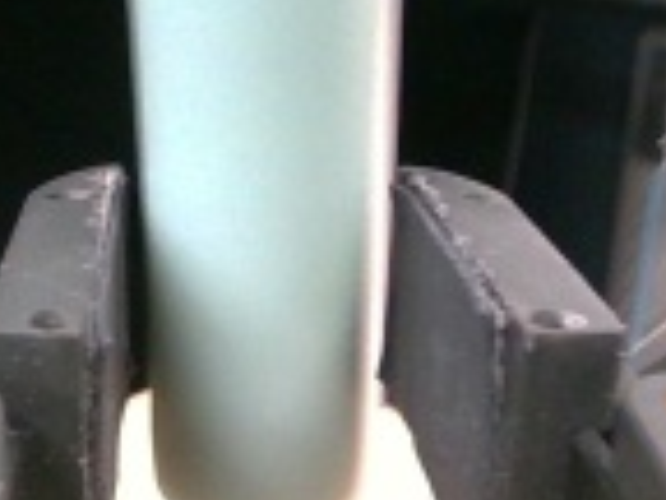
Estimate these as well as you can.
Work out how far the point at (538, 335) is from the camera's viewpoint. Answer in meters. 0.075 m
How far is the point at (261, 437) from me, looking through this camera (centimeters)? 9.5 cm
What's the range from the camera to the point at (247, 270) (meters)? 0.089 m
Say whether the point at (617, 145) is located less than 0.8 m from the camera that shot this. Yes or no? no
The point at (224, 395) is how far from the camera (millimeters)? 94 mm
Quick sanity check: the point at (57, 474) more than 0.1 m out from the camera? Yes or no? no
